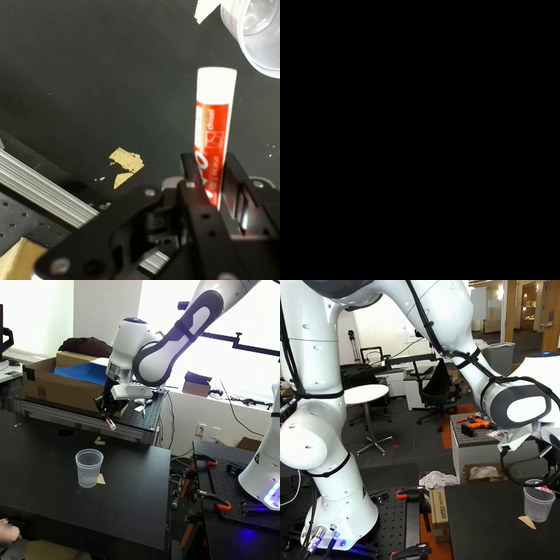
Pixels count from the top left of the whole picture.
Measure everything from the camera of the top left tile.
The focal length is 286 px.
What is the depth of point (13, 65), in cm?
33.6
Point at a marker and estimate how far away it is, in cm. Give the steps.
Pixel: (214, 128)
Opposite edges: (194, 134), (228, 139)
Size in pixels = sqrt((228 - 194)^2 + (139 - 134)^2) = 34 px
Real size ≈ 1.7 cm
Distance = focal length * real size / size in pixels = 286 * 1.7 / 34 = 14.3 cm
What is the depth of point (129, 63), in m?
0.35
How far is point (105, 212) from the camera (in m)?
0.11
